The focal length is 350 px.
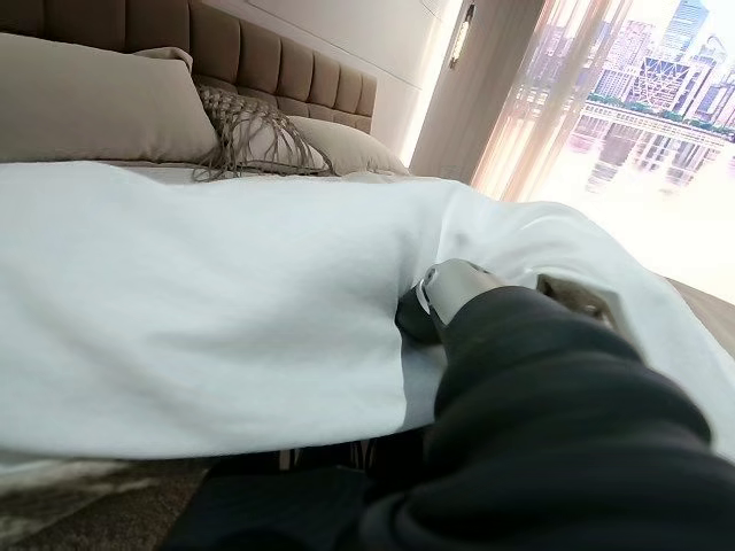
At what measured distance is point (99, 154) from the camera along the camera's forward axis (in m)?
0.71

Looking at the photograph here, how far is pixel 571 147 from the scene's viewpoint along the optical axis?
2186 millimetres

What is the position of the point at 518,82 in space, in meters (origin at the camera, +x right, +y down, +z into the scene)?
(0.984, -1.209, 2.199)

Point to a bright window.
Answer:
(643, 116)

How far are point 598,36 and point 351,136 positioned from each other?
66.25 inches

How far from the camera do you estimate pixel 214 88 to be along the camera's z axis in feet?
3.49

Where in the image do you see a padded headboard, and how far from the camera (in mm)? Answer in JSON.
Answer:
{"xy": [265, 57], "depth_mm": 1262}

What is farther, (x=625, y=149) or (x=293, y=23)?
(x=625, y=149)

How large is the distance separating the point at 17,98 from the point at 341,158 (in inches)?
32.08

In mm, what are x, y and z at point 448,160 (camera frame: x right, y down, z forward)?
(651, -858, 2576)

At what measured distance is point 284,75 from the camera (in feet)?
4.42

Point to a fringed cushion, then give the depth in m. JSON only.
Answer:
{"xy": [248, 138], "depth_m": 0.947}

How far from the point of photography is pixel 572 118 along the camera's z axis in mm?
2133

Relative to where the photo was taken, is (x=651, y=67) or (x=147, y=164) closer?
(x=147, y=164)

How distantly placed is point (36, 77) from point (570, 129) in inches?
96.92

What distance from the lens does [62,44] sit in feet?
2.49

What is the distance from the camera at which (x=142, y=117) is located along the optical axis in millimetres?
785

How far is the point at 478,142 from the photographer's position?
2.45 m

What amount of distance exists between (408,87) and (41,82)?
2.00m

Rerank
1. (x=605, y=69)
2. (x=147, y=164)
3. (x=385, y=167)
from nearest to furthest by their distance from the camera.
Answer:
(x=147, y=164) → (x=385, y=167) → (x=605, y=69)
